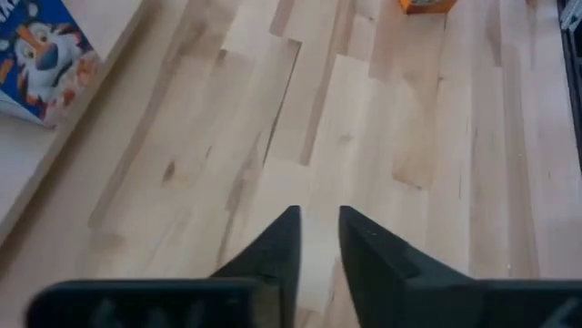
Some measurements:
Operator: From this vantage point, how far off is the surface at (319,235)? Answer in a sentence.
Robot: The surface at (319,235) lies at roughly 277 millimetres from the camera.
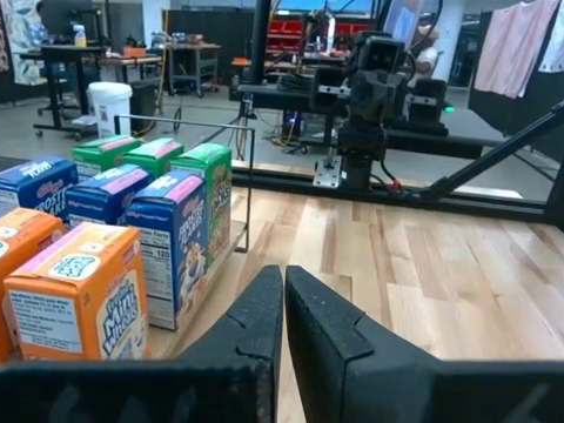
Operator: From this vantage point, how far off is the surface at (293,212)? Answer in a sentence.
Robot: The surface at (293,212) lies at roughly 695 millimetres from the camera.
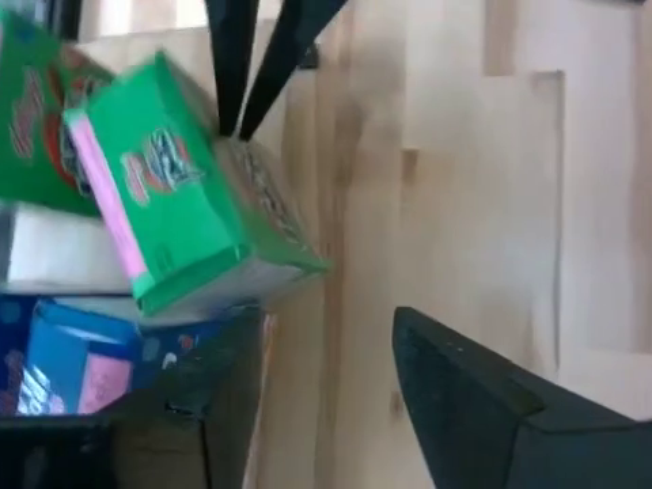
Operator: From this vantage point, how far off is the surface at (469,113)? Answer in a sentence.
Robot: The surface at (469,113) lies at roughly 270 millimetres from the camera.
